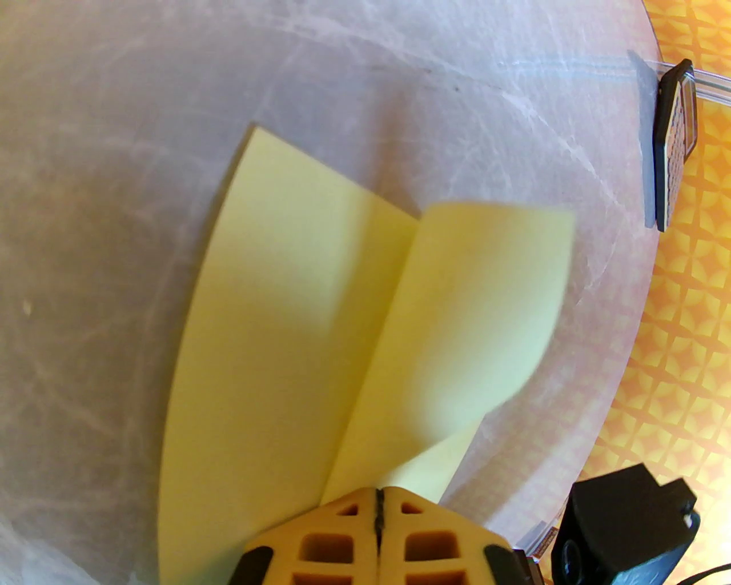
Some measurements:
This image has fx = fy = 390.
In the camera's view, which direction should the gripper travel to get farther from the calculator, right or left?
Left.

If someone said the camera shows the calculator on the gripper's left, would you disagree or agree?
Disagree.

